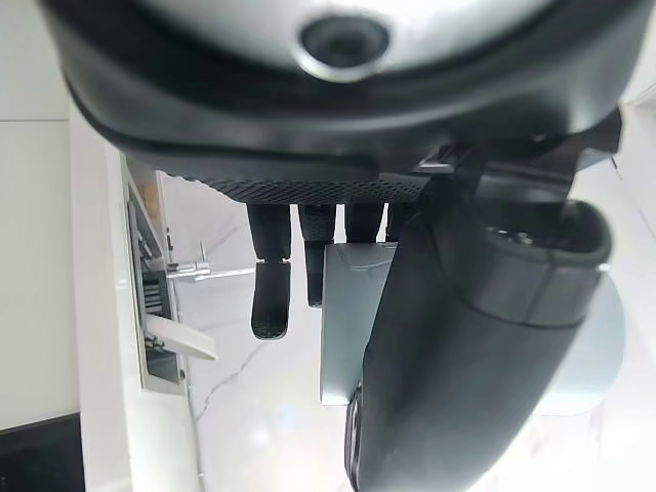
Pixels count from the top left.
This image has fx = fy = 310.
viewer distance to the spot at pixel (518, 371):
0.06m
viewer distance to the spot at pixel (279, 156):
0.06m
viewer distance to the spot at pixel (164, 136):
0.05m
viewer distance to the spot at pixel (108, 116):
0.05m
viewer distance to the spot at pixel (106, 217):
0.38m
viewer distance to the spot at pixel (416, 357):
0.07m
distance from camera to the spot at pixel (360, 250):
0.13m
